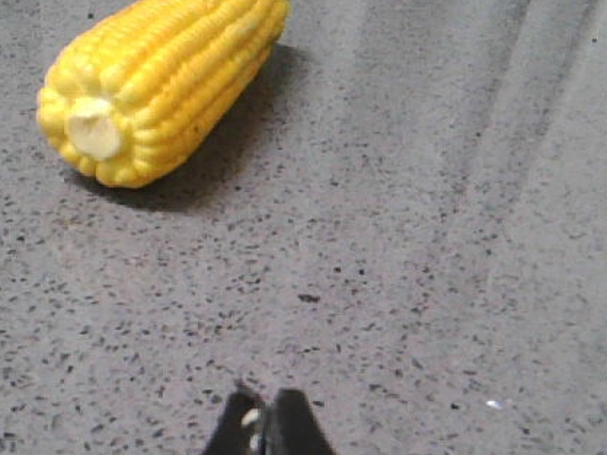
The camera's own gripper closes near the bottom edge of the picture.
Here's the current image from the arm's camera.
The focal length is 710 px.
Compute the lateral displacement of the corn @ column 137, row 90 from the center of the fingertips.
Left: 3.6 cm
